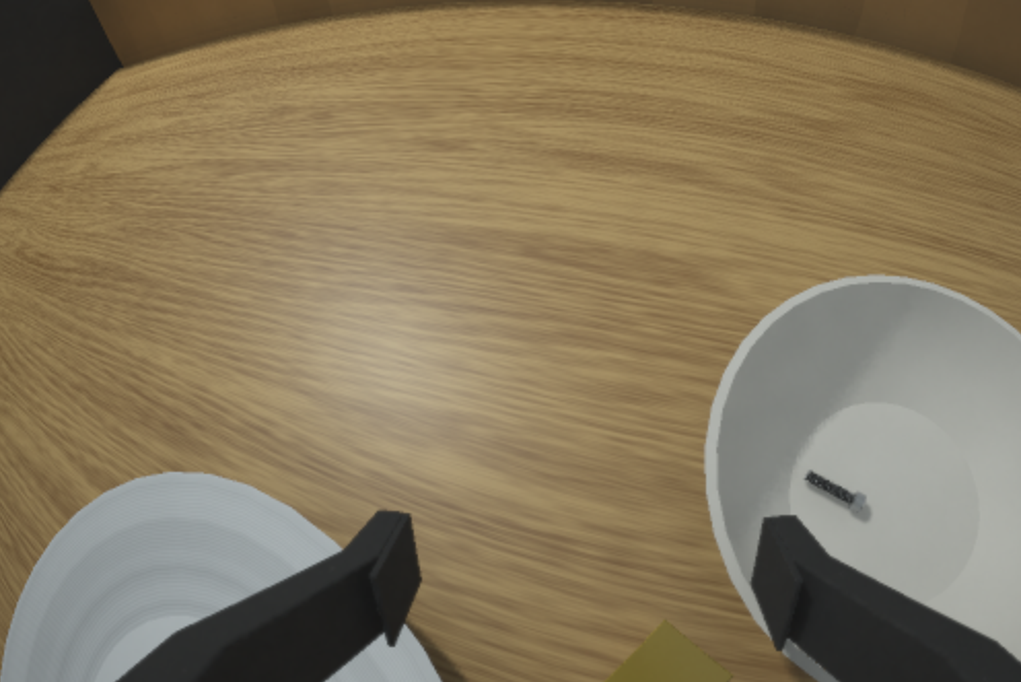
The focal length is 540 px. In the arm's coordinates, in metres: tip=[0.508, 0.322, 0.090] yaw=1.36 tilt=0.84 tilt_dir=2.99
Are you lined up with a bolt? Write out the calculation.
Bolt: pixel (836, 491)
Going straight down, the gripper lands at: (598, 586)
Offset right in the picture ≈ 0.074 m
Offset up in the picture ≈ 0.023 m
Picture right, in the arm's axes = (cos(yaw), sin(yaw)) = (cos(1.36), sin(1.36)) = (0.209, 0.978)
Picture up, in the arm's axes = (-sin(yaw), cos(yaw)) = (-0.978, 0.209)
Move = offset right · picture right + offset up · picture up = 0.074 · (0.209, 0.978) + 0.023 · (-0.978, 0.209) = (-0.007, 0.077) m
Target = tip + move = (0.508, 0.322) + (-0.007, 0.077) = (0.501, 0.399) m
Distance to move = √((-0.007)² + 0.077²) = 0.077 m
Lined up (within 0.02 m)? 0.077 ≥ 0.02, so no
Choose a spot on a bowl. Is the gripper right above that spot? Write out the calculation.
Bowl: pixel (919, 452)
Going straight down, the gripper lands at: (598, 586)
Offset right in the picture ≈ 0.109 m
Offset up in the picture ≈ 0.035 m
Picture right, in the arm's axes = (cos(yaw), sin(yaw)) = (cos(1.36), sin(1.36)) = (0.209, 0.978)
Picture up, in the arm's axes = (-sin(yaw), cos(yaw)) = (-0.978, 0.209)
Move = offset right · picture right + offset up · picture up = 0.109 · (0.209, 0.978) + 0.035 · (-0.978, 0.209) = (-0.011, 0.114) m
Target = tip + move = (0.508, 0.322) + (-0.011, 0.114) = (0.497, 0.436) m
Distance to move = √((-0.011)² + 0.114²) = 0.115 m
Lined up (within 0.02 m)? 0.115 ≥ 0.02, so no
